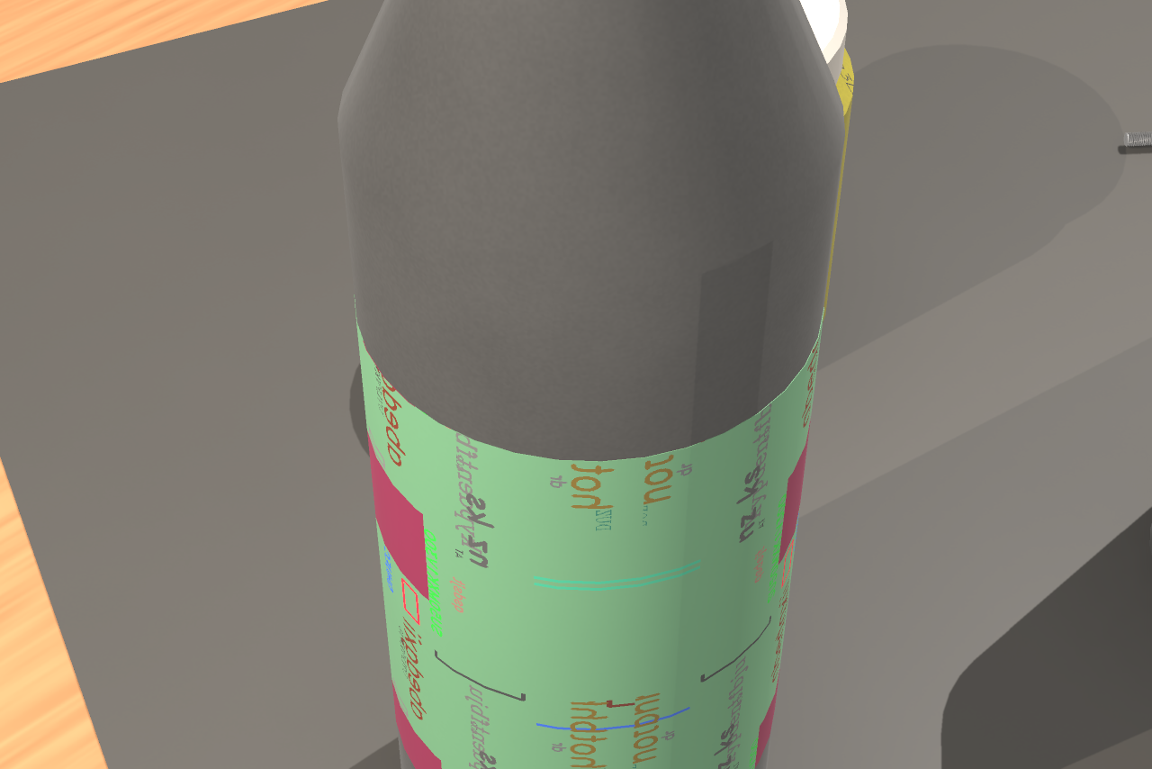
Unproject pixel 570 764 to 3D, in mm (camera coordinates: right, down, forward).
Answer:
(-1, 67, 373)

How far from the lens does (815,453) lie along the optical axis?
518mm

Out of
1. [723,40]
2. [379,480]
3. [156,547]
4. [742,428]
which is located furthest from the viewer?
[156,547]

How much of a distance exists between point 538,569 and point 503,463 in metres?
0.024

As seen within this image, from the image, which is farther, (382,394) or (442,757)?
(442,757)

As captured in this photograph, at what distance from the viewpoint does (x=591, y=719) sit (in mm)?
363

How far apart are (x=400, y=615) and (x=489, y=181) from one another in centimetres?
11.2

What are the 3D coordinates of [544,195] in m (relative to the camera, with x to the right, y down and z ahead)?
(-0.004, -0.026, 0.284)

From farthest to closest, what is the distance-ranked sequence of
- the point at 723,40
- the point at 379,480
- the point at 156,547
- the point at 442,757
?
the point at 156,547
the point at 442,757
the point at 379,480
the point at 723,40

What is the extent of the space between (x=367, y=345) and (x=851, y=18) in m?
0.351

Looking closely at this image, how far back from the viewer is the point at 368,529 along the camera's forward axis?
0.501 m

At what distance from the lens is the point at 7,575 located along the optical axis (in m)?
0.491

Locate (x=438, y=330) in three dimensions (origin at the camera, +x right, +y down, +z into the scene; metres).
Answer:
(-0.020, -0.008, 0.305)

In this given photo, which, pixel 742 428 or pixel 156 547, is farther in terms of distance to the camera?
pixel 156 547

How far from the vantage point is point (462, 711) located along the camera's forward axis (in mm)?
373

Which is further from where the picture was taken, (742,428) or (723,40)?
(742,428)

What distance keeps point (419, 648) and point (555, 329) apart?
0.097 meters

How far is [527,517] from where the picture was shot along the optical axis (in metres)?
0.326

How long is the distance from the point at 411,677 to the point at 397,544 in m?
0.037

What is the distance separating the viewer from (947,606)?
485 millimetres

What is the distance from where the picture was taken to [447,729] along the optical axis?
15.01 inches

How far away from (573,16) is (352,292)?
0.953 feet

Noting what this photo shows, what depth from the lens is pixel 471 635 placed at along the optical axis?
35.4 centimetres
